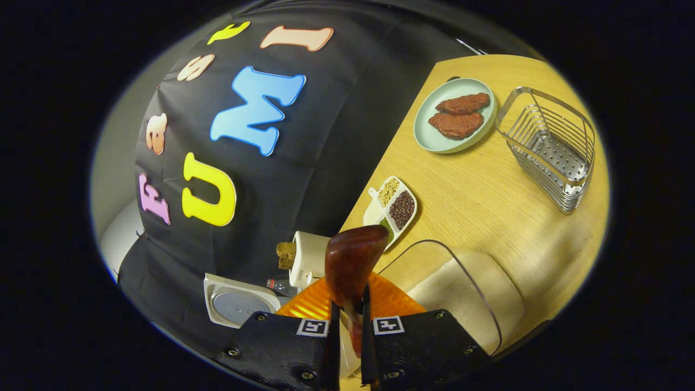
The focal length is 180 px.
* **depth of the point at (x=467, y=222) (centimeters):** 20
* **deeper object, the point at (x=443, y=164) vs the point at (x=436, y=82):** point at (x=436, y=82)
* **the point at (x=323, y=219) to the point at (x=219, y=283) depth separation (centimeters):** 40
